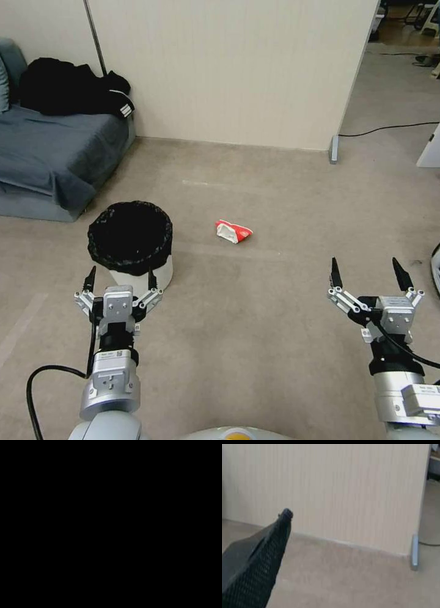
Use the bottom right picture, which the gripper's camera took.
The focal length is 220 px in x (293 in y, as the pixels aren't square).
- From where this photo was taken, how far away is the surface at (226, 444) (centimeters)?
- 136.9cm
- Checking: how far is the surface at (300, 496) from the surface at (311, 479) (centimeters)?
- 10.8cm
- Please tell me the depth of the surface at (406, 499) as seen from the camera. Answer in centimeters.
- 121.1cm
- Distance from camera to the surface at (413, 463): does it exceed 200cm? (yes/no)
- No
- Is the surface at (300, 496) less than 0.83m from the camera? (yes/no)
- No
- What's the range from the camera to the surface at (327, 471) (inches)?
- 50.2in
